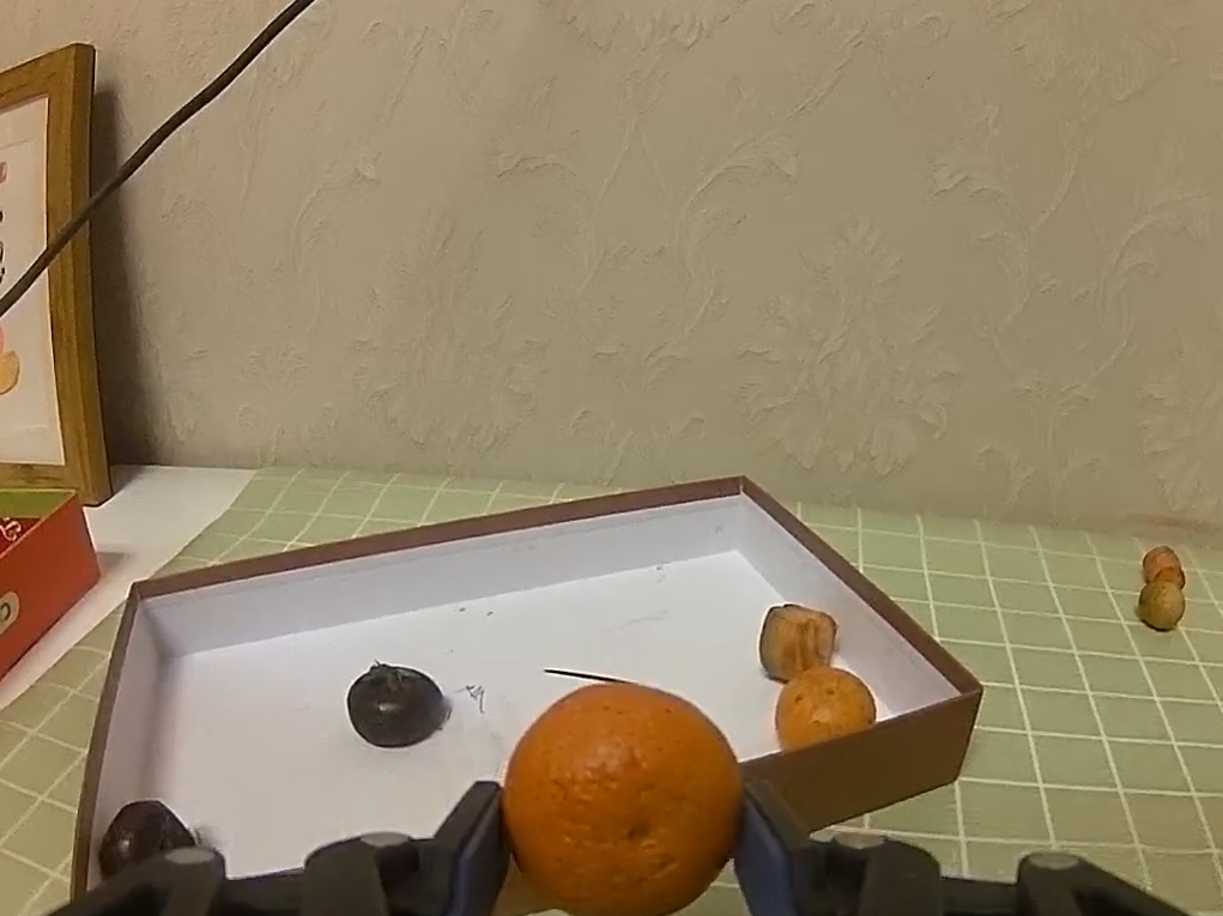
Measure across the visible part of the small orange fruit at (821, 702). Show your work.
Physical size ≈ 3.8 cm
Edges: (775, 717), (868, 689)
Apparent size = sqrt((868 - 775)^2 + (717 - 689)^2) = 97 px
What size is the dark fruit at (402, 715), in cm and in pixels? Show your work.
Physical size ≈ 3.7 cm
Edges: (365, 672), (423, 739)
Apparent size = sqrt((423 - 365)^2 + (739 - 672)^2) = 89 px
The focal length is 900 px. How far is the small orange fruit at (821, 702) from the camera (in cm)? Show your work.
Depth = focal length * physical size / apparent size = 900 * 3.8 / 97 = 35.3 cm
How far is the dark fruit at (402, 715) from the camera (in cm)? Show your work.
Depth = focal length * physical size / apparent size = 900 * 3.7 / 89 = 37.4 cm
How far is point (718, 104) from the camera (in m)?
0.468
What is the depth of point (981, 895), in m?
0.097
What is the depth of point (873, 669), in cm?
39.0
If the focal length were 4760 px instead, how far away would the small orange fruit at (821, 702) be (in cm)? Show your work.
Depth = focal length * physical size / apparent size = 4760 * 3.8 / 97 = 186.5 cm
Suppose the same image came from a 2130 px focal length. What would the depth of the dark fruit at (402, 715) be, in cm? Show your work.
Depth = focal length * physical size / apparent size = 2130 * 3.7 / 89 = 88.6 cm
